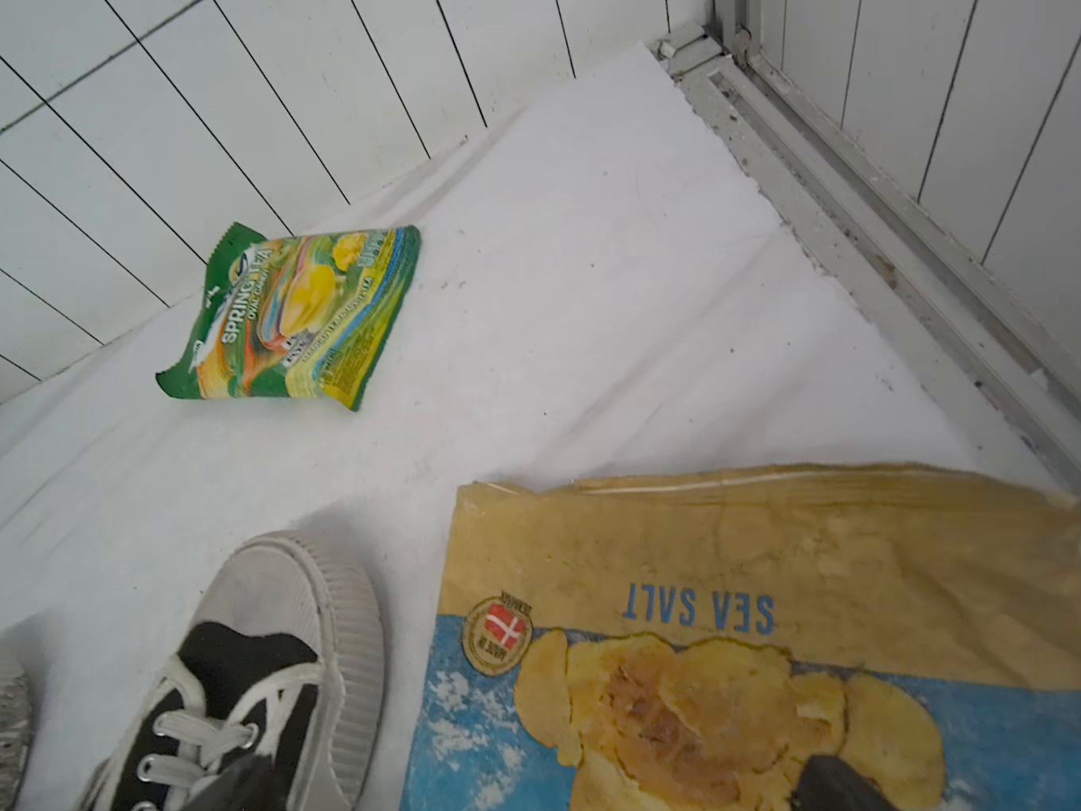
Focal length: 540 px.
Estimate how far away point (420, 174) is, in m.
0.418
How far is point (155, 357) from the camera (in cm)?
43.2
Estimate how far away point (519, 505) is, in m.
0.229
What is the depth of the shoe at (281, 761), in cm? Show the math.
Actual size ≈ 9.6 cm
Edge pixels: (140, 708), (359, 791)
Apparent size = √((359 - 140)² + (791 - 708)²) = 234 px
Depth = focal length · actual size / apparent size = 540 · 9.6 / 234 = 22.2 cm
